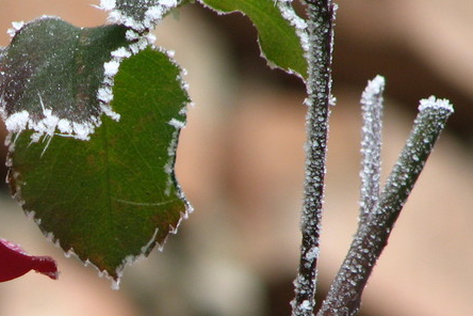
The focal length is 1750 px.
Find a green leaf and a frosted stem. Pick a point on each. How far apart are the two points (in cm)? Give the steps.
Green leaf: at (94, 138), depth ≈ 29.8 cm
Frosted stem: at (375, 233), depth ≈ 29.2 cm
Gap across the image ≈ 4.9 cm
Depth gap = 29.8 - 29.2 = 0.6 cm
Total distance = sqrt(gap across the image^2 + depth gap^2) = sqrt(4.9^2 + 0.6^2) = 4.9 cm
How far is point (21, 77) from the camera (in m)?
0.28
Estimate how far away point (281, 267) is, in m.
0.93
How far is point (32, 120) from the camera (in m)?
0.28
